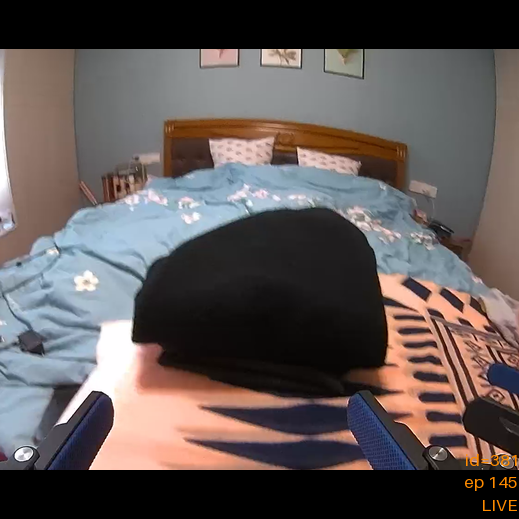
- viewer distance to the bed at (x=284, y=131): 1.81 metres
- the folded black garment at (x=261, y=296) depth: 0.24 metres
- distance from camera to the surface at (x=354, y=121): 1.79 metres
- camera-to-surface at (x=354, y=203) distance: 1.37 metres
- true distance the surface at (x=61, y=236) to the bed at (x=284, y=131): 1.54 metres
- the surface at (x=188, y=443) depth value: 0.18 metres
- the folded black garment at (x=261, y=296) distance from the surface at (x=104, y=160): 2.45 metres
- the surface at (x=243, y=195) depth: 1.16 metres
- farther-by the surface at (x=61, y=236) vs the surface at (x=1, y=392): 0.46 metres
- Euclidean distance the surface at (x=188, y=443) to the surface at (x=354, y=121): 2.10 metres
